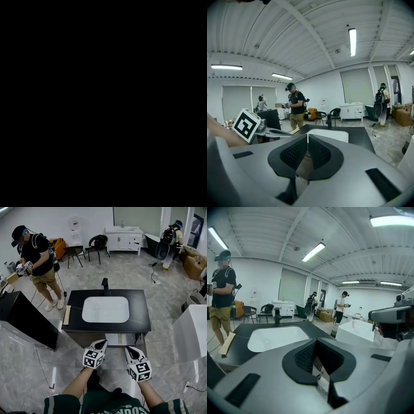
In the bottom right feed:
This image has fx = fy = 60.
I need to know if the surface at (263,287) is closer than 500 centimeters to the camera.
yep
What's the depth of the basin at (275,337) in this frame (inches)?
It's 19.3 inches away.
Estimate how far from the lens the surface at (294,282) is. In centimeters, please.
Estimated at 324.1 centimeters.
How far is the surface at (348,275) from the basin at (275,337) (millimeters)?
They're about 4375 millimeters apart.
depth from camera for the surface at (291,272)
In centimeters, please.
It's about 298.9 centimeters away.
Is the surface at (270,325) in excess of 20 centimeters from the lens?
yep
